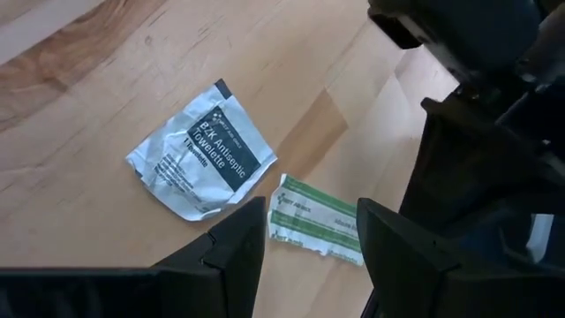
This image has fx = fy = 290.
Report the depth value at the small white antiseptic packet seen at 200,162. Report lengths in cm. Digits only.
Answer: 12.5
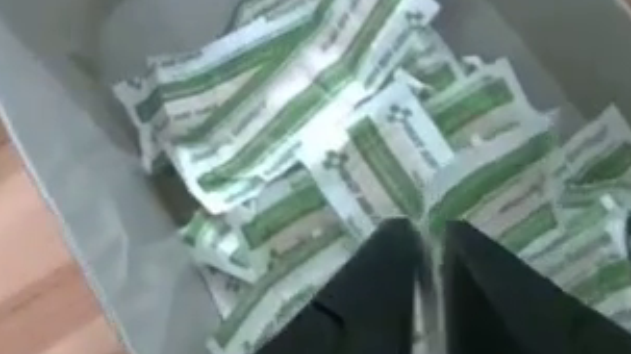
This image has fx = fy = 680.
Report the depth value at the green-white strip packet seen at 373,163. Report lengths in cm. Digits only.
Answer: 16.7
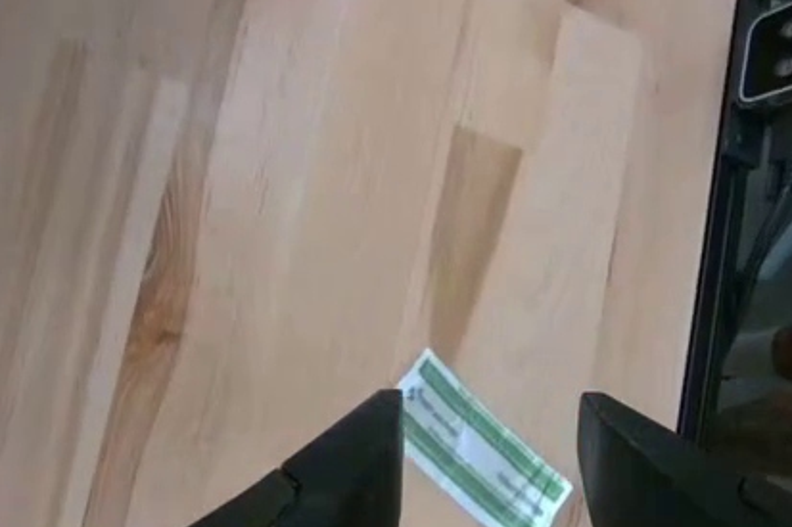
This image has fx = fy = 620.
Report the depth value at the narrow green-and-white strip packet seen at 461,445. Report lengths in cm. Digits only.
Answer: 23.8
